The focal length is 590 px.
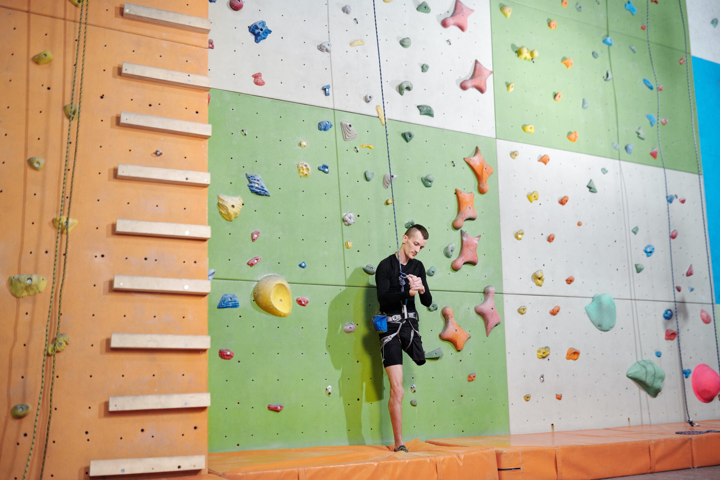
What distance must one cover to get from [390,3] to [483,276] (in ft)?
7.25

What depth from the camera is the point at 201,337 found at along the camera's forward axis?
2.56m

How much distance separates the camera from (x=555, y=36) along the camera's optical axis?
5.39 m

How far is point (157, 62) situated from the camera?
2742 millimetres

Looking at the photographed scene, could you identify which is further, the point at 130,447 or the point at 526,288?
the point at 526,288

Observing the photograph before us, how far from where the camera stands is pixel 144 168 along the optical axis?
8.53 ft

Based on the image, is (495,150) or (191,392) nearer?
(191,392)

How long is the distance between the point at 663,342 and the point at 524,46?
2.99 m

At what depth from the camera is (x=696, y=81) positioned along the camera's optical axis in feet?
20.8

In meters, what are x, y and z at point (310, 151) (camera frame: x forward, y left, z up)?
(4.01, 0.34, 0.60)

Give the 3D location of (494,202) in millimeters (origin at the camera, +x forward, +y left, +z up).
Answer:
(4738, -1074, 298)

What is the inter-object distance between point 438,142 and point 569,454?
7.77 feet

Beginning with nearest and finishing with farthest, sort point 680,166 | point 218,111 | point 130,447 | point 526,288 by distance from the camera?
1. point 130,447
2. point 218,111
3. point 526,288
4. point 680,166

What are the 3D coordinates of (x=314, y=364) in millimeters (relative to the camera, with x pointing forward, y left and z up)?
(3764, 293, -793)

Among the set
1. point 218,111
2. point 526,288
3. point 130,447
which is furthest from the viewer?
point 526,288

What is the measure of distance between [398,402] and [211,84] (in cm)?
207

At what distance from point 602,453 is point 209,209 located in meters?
2.86

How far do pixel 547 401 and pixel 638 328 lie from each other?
1.31 m

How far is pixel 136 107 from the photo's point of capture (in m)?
2.67

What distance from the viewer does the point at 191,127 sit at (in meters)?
2.72

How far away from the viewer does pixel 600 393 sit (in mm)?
5000

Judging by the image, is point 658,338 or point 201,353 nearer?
point 201,353

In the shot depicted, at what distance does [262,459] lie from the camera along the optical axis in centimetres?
298
